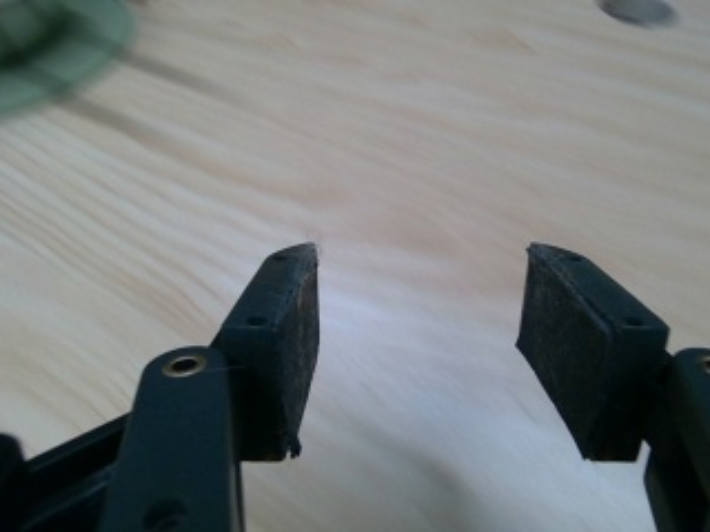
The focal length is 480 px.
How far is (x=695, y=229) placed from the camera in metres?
0.187

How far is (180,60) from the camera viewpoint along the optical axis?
0.270m

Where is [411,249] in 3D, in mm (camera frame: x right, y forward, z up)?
(22, 184, 6)

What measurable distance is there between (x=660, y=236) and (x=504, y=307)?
0.076 meters

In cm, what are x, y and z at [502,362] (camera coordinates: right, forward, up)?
(4.8, 15.4, -3.1)

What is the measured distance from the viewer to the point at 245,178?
0.211 meters

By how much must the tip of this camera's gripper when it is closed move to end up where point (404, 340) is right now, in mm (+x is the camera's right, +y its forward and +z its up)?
(1, 49, -18)

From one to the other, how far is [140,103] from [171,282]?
118mm

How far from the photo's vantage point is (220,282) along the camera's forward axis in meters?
0.177

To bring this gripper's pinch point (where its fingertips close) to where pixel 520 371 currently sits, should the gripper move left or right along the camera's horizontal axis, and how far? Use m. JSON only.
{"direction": "right", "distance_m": 0.038}

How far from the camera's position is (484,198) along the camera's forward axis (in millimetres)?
200

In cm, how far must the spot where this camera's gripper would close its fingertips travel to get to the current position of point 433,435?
5.3

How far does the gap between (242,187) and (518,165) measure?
0.398 ft

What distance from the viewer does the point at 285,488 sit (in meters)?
0.134

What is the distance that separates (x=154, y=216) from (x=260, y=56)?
0.125 metres

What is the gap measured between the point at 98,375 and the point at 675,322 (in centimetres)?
19.3

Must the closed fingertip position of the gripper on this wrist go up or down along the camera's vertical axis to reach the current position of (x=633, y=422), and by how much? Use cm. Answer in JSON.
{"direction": "down", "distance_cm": 1.8}

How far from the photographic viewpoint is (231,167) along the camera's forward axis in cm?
21.6

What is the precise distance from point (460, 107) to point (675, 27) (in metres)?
0.170

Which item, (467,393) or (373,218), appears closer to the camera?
(467,393)

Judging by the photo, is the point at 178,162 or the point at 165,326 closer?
the point at 165,326

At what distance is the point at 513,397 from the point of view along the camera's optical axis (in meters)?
0.147

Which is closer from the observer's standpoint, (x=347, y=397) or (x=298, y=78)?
(x=347, y=397)

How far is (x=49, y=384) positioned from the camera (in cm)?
15.5

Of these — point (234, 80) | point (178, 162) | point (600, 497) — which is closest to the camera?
point (600, 497)

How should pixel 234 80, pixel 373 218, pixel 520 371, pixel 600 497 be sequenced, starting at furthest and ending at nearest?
pixel 234 80 → pixel 373 218 → pixel 520 371 → pixel 600 497

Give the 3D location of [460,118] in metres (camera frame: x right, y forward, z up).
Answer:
(0.052, 0.234, 0.073)
